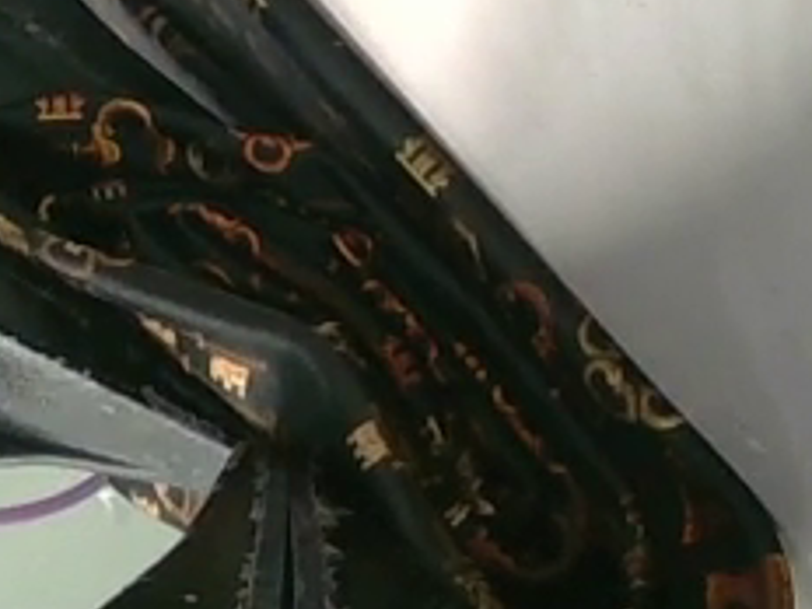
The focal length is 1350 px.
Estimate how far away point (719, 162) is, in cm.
10.3
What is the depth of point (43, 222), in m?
0.14
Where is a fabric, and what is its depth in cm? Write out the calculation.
Position in the image: (278, 225)
Endpoints: (37, 264), (317, 10)
Span in the image = sqrt((317 - 37)**2 + (264 - 10)**2) = 378 px
Actual span ~ 4.3 cm
Depth = focal length * actual span / span in the image = 1350 * 4.3 / 378 = 15.4 cm
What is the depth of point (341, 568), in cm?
9.7
